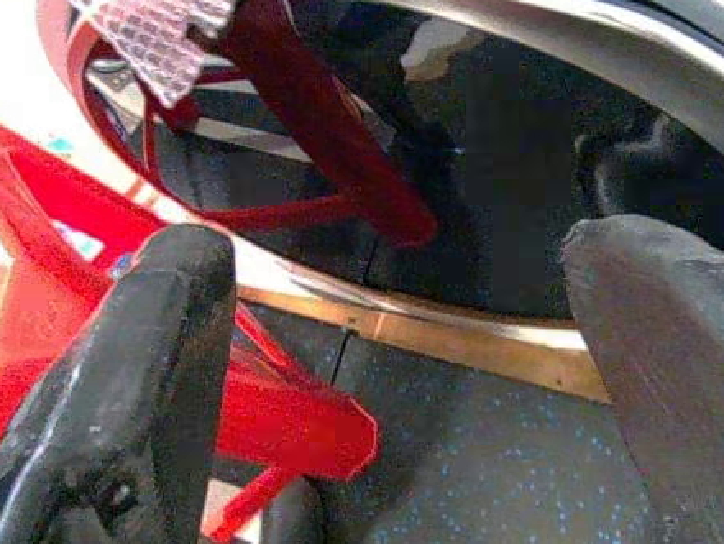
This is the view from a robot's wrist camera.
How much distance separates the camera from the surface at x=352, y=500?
About 0.699 metres from the camera.
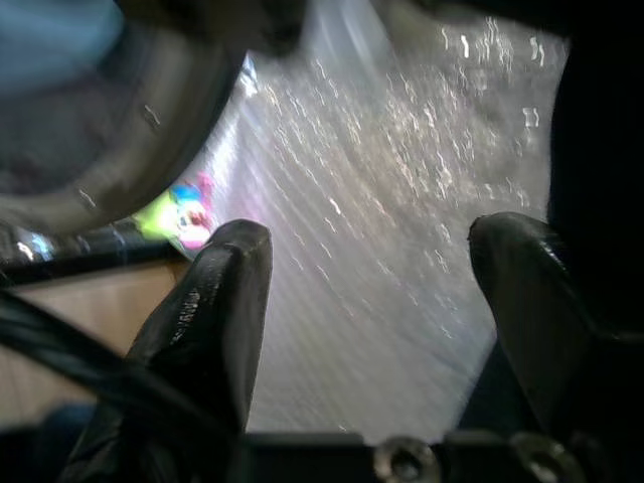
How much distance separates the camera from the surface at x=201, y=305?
About 0.065 metres from the camera.
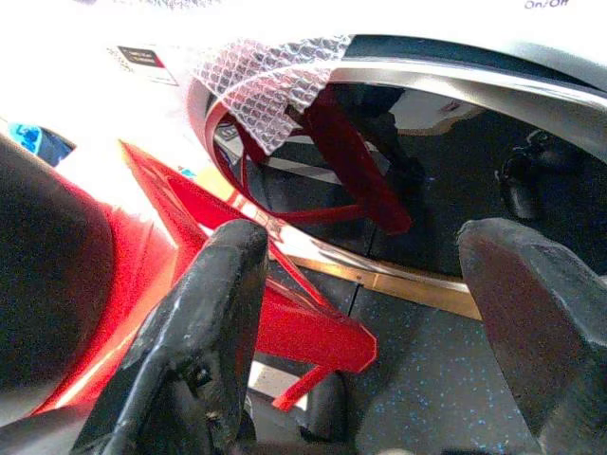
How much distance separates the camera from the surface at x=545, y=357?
About 0.068 metres from the camera.
